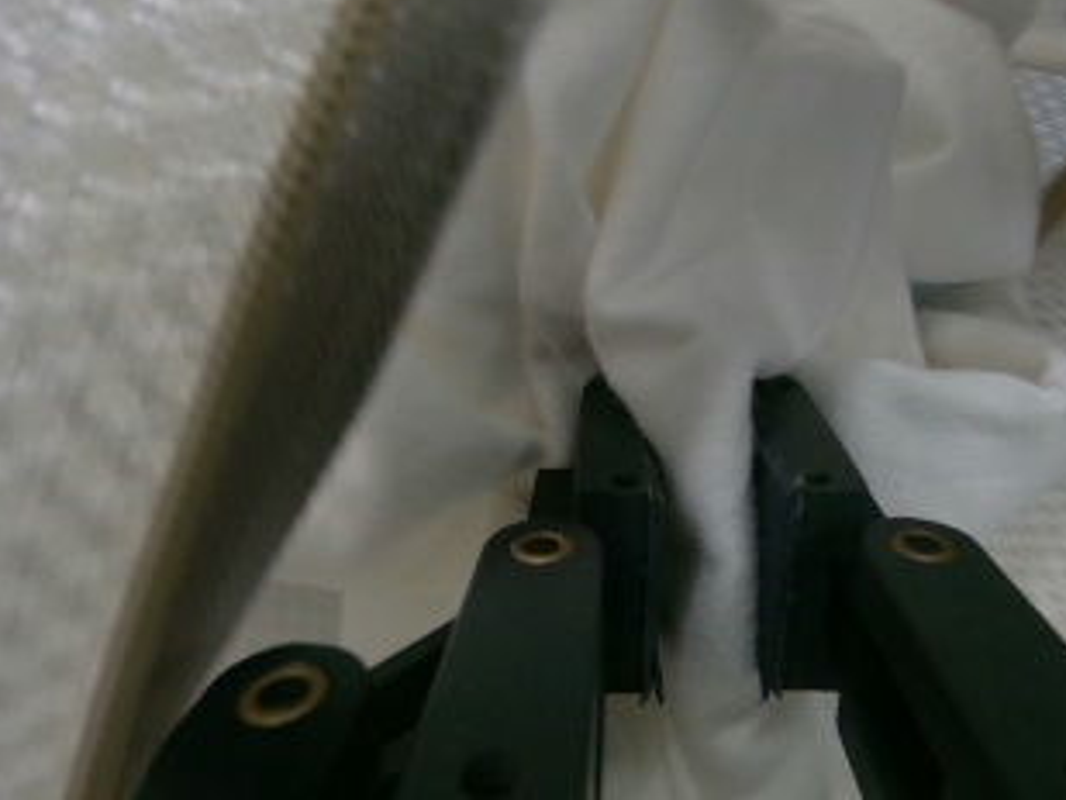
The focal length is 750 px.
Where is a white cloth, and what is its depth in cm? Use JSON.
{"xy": [750, 156], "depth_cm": 9.7}
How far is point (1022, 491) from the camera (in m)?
0.112
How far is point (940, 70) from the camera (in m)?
0.123
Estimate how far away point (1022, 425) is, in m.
0.105
